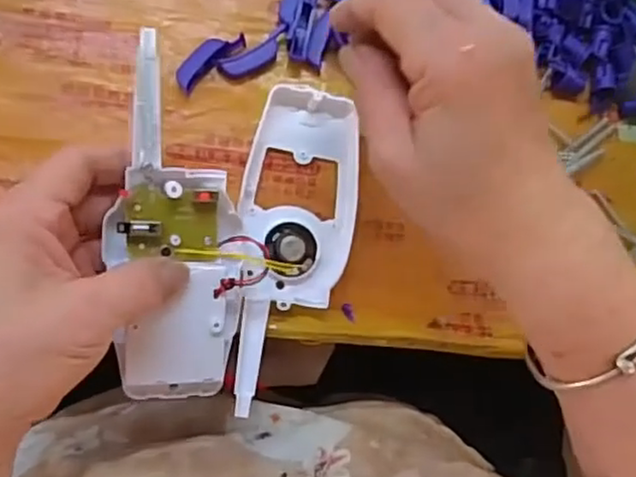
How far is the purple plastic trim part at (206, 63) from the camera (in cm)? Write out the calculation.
Opposite edges: (178, 86), (242, 32)
True span ≈ 4.3 cm
Apparent span = √((242 - 178)² + (86 - 32)²) = 84 px
Focal length ≈ 670 px
Depth = focal length × true span / apparent span = 670 × 4.3 / 84 = 34.3 cm
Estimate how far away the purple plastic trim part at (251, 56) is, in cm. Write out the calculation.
Opposite edges: (217, 69), (284, 30)
True span ≈ 4.1 cm
Apparent span = √((284 - 217)² + (69 - 30)²) = 78 px
Depth = focal length × true span / apparent span = 670 × 4.1 / 78 = 35.2 cm
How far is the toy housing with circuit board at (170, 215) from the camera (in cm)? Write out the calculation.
Opposite edges: (153, 27), (153, 397)
True span ≈ 17.1 cm
Apparent span = 397 - 27 = 370 px
Depth = focal length × true span / apparent span = 670 × 17.1 / 370 = 31.0 cm
